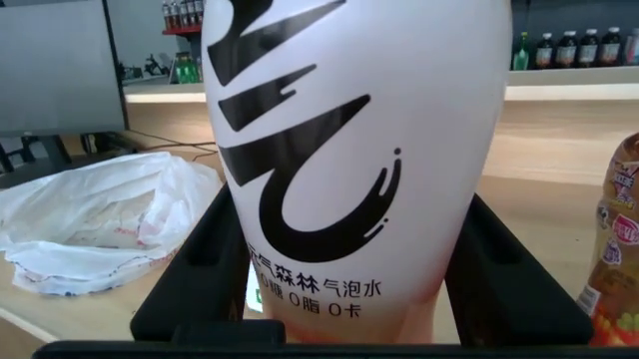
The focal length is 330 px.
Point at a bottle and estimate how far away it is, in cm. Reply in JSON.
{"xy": [348, 150], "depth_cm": 6.3}
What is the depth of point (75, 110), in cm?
75.6
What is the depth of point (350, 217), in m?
0.069
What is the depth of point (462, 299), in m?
0.088
